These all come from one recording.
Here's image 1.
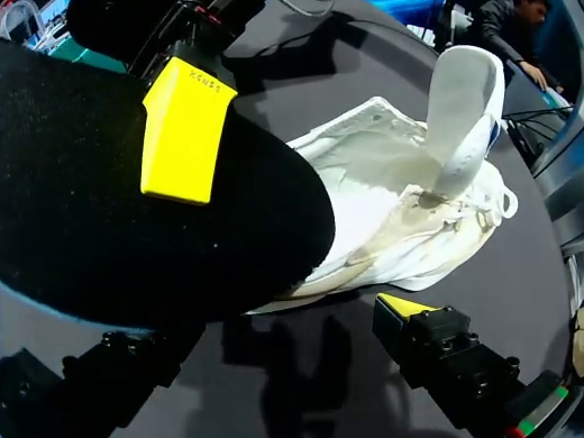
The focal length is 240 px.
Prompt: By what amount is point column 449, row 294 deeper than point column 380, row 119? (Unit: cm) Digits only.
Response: 6.5

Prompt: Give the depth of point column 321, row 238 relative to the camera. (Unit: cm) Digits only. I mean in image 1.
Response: 10.2

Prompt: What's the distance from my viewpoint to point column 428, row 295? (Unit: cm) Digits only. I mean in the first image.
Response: 17.9

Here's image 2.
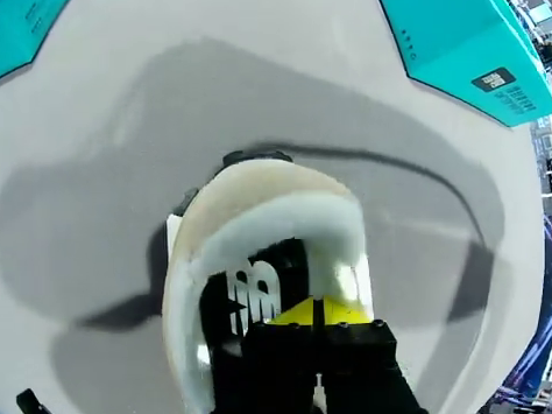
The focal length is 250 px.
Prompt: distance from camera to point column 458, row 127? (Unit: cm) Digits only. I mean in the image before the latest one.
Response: 9.4

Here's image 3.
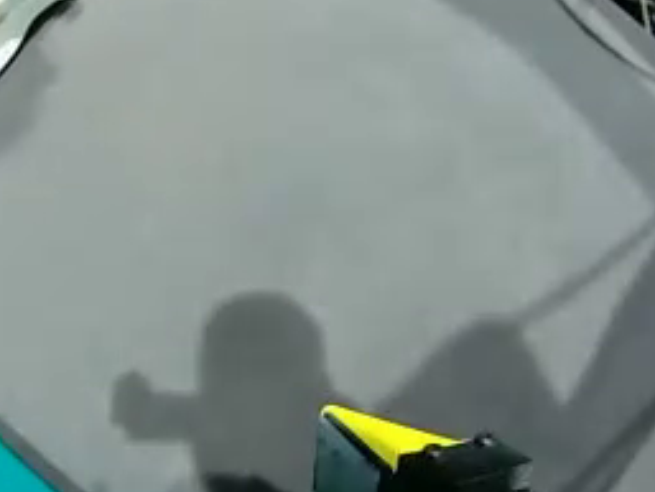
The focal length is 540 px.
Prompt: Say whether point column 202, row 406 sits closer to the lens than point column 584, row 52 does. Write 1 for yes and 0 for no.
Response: 1

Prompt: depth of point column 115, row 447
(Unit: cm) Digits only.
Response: 29.0

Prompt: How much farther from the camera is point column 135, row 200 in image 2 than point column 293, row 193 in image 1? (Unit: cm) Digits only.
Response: 5.0

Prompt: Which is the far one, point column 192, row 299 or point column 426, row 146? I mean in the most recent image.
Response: point column 426, row 146

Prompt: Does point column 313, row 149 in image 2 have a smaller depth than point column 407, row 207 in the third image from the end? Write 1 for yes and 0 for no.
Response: 0

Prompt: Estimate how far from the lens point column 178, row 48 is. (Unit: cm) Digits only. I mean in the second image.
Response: 15.9

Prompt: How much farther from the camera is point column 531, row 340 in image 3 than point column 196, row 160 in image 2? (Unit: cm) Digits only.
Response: 20.0

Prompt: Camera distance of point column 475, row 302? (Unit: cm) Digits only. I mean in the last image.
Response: 35.7

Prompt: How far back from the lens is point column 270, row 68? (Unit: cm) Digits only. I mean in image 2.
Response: 18.0

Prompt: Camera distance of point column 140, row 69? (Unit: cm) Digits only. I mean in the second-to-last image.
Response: 14.9

